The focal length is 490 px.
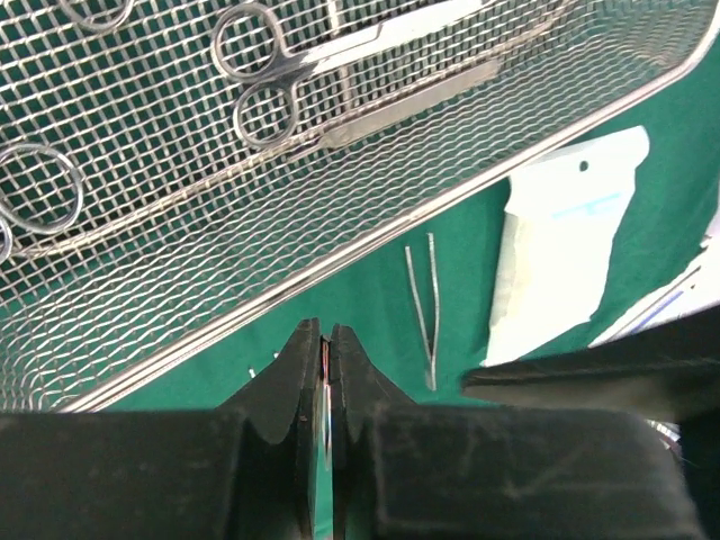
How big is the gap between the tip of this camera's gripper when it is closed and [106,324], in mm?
73

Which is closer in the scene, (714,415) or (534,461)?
(534,461)

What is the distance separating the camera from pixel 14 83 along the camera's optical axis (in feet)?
0.461

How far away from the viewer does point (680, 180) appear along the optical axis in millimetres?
450

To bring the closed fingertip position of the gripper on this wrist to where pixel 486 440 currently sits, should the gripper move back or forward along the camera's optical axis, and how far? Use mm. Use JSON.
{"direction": "back", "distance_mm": 116}

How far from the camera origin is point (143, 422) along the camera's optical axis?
0.106ft

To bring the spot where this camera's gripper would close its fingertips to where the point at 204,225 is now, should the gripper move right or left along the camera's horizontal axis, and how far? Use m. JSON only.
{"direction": "left", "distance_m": 0.052}

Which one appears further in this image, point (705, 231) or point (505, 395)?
point (705, 231)

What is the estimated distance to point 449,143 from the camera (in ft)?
0.708

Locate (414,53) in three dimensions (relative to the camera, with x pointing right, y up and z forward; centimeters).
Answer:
(2.5, 9.9, 22.3)

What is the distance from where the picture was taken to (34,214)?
159mm

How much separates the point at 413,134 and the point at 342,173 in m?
0.042

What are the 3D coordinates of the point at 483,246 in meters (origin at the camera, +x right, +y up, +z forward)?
(0.081, 0.015, 0.327)

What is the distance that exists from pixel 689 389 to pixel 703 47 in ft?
0.623

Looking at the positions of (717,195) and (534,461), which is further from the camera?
(717,195)

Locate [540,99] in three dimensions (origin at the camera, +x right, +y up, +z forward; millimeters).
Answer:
(86, 81, 237)

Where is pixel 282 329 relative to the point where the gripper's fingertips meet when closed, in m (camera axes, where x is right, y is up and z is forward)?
(-0.030, -0.013, 0.108)

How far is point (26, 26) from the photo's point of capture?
0.448ft

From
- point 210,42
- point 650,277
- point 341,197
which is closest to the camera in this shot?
point 210,42

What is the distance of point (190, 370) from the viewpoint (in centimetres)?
23.4

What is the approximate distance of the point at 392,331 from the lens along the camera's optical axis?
0.311 metres

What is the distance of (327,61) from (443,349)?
22.5 cm

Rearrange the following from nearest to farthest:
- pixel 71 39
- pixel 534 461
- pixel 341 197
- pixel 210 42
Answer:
pixel 534 461 < pixel 71 39 < pixel 210 42 < pixel 341 197

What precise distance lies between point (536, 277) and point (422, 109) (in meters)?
0.147

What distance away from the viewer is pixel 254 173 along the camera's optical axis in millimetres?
203
